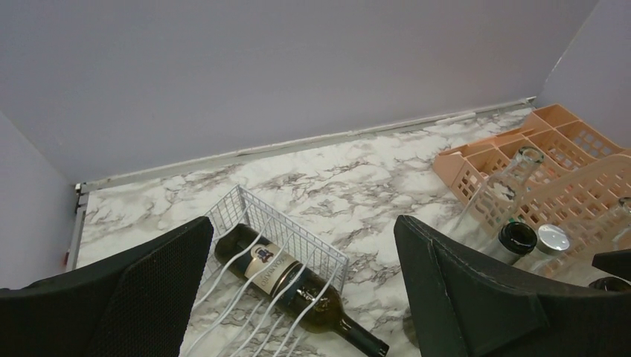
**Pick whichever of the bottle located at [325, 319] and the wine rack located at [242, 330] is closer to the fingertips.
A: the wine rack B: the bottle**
B

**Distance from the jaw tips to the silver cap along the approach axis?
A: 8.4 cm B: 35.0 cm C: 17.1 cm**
A

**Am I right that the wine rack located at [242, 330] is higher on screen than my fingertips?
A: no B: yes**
A

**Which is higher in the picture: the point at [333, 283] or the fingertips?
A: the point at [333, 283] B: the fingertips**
B

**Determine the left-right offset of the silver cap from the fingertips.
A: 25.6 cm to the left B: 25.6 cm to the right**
B

